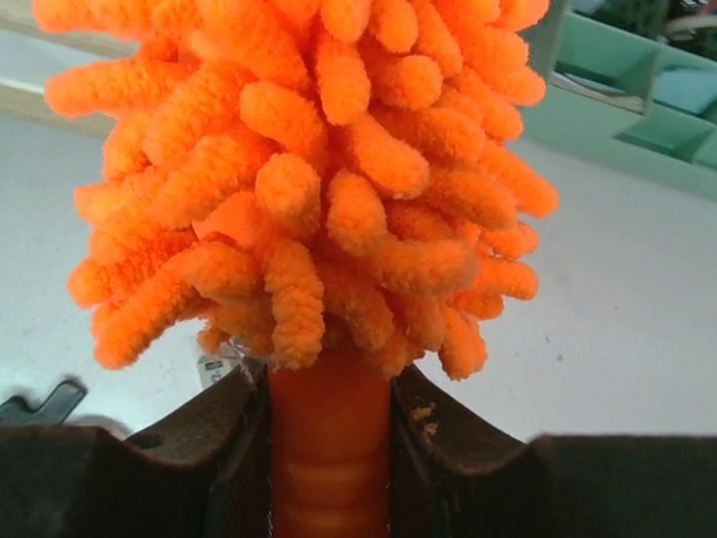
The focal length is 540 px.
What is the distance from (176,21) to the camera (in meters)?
0.078

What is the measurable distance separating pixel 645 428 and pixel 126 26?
537mm

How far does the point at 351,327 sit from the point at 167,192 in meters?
0.036

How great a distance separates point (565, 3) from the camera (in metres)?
0.429

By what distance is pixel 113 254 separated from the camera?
8.2 centimetres

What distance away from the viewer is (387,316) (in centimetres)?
9.3

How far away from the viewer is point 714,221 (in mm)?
529

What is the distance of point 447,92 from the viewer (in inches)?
3.61

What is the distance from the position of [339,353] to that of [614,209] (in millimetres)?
485

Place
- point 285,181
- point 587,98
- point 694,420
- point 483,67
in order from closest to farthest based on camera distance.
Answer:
point 285,181 → point 483,67 → point 587,98 → point 694,420

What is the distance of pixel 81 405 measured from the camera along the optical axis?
16.46 inches

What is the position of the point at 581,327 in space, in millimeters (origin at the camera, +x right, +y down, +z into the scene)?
(201, 53, 494)

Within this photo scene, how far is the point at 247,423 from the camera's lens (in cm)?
8.8

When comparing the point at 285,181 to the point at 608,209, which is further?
the point at 608,209

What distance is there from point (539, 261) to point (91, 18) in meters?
0.464

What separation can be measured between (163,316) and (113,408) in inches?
15.46

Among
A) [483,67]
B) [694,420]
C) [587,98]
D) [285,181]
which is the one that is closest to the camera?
[285,181]

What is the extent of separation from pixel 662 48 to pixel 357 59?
44.4 centimetres

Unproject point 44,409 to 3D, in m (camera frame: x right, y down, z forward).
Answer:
(-0.243, 0.109, 0.406)

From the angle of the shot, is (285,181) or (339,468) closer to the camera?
(285,181)

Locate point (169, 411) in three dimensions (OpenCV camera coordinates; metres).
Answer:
(-0.153, 0.114, 0.429)

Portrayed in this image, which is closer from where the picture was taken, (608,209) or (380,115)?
(380,115)

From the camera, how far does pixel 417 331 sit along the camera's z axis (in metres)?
0.095
